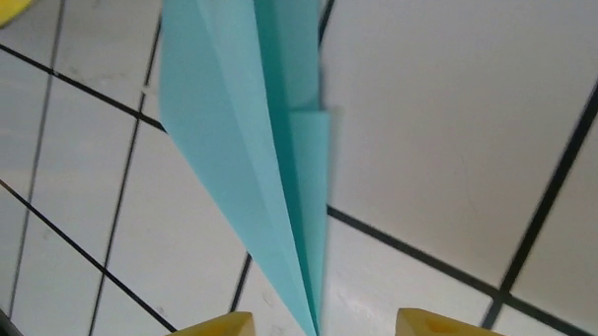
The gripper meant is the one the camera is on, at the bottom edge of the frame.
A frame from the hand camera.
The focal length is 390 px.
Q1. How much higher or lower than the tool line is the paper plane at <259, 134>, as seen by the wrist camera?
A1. 1.5 cm up

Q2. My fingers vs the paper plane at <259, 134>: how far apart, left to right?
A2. 2.8 cm left

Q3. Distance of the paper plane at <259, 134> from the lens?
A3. Approx. 17.6 cm

